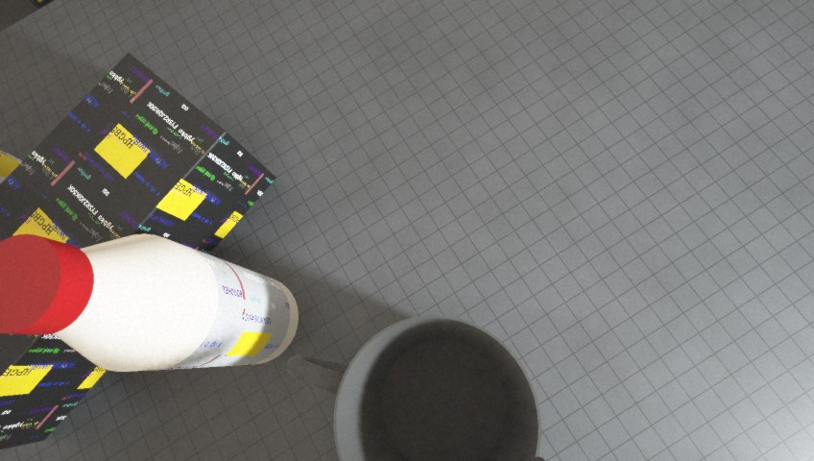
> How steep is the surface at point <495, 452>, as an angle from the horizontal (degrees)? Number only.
78
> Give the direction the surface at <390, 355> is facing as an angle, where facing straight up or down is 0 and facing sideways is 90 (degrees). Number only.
80
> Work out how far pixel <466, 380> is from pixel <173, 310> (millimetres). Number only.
168
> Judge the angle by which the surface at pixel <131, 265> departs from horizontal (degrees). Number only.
66
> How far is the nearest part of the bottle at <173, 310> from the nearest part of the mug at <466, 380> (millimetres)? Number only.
19
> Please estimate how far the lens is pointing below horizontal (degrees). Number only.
74
